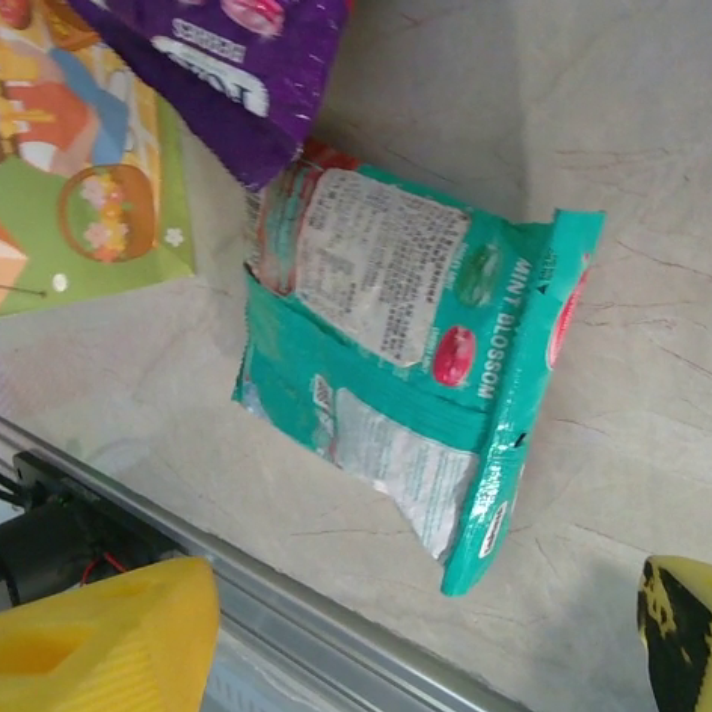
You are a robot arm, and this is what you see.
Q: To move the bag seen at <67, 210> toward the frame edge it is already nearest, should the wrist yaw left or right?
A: right
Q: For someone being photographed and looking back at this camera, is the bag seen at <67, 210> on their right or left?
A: right
